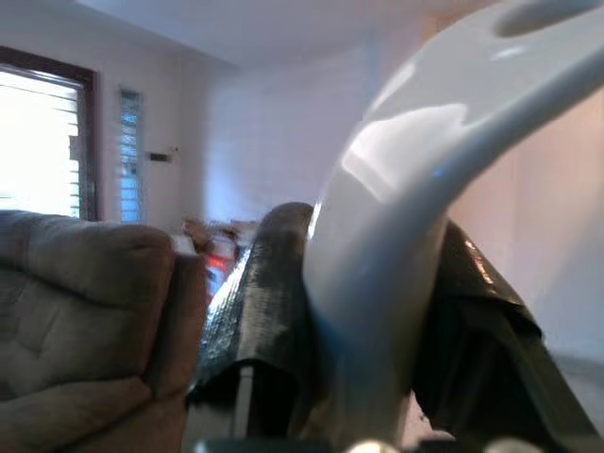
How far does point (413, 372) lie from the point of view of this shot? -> Approximately 6.8 centimeters.
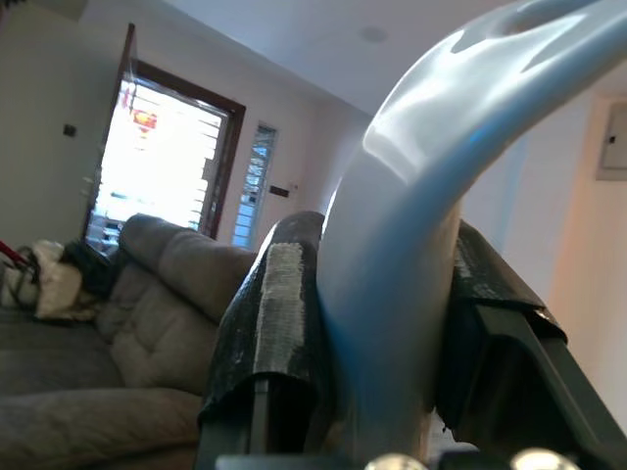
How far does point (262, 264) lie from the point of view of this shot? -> Approximately 6.5 centimeters.
